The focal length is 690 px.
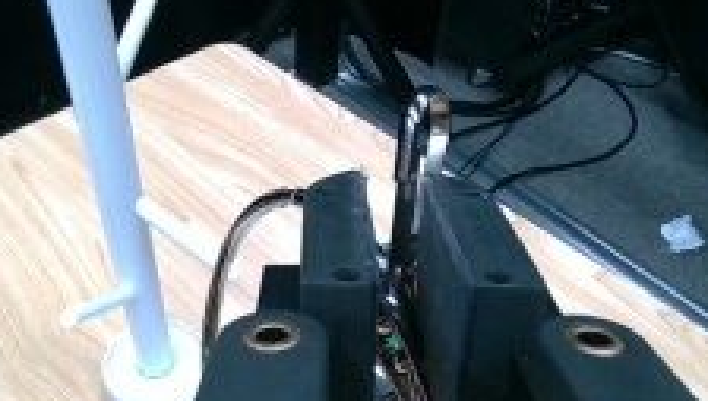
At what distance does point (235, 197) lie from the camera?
19.62 inches

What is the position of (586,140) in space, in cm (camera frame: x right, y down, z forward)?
(55.0, -14.2, 164.5)

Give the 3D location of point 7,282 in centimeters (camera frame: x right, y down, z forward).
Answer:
(-22.0, 5.2, 43.0)

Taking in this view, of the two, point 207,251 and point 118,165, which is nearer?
point 118,165

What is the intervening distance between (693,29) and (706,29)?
0.060 m

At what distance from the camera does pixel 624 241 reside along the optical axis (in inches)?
55.78

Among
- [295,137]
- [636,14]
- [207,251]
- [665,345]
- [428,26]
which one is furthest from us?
[636,14]

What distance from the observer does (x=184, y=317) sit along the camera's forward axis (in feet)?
1.374

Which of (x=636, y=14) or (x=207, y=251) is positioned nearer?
(x=207, y=251)

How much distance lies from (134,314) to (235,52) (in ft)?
1.186

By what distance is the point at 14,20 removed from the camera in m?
1.187

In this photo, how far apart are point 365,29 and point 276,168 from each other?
3.546 feet

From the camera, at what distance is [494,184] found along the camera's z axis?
1.527m

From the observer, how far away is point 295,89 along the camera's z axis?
599 mm

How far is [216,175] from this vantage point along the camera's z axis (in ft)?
1.689

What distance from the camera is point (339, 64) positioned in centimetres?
174.7

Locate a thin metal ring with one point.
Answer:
[421,153]
